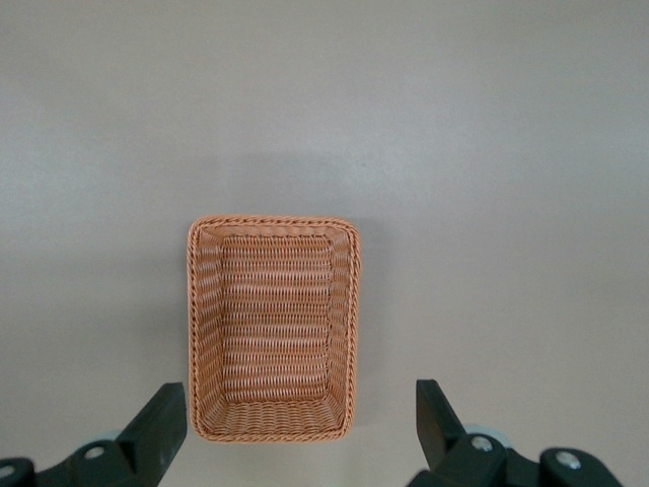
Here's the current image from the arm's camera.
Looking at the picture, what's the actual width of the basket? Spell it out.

Two hundred thirty-nine millimetres

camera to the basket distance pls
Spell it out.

Six hundred seventeen millimetres

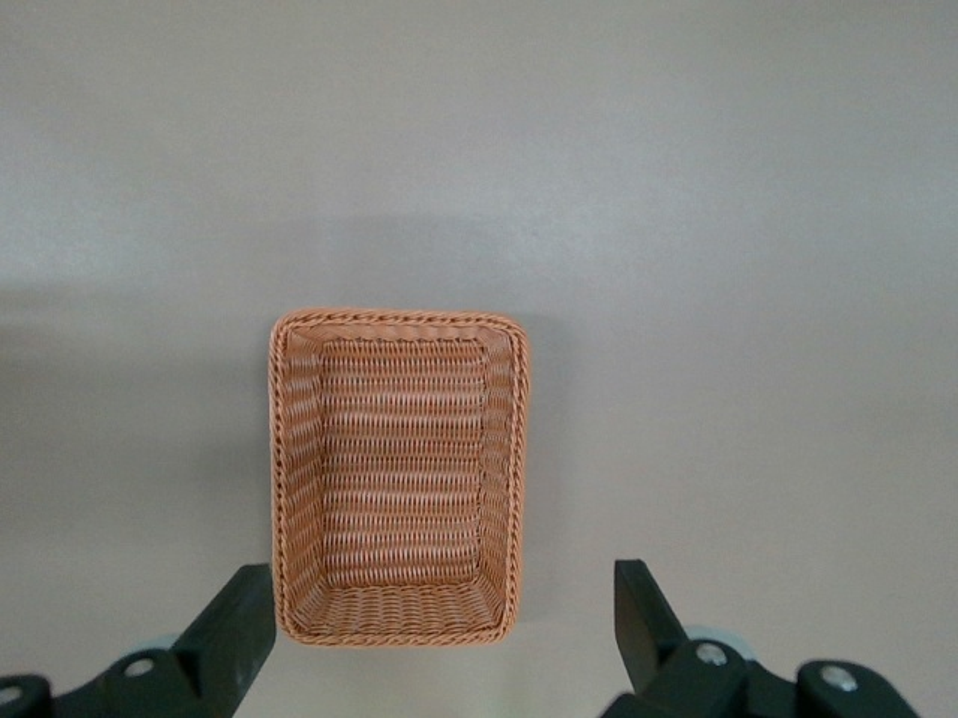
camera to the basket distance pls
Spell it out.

Six hundred nine millimetres

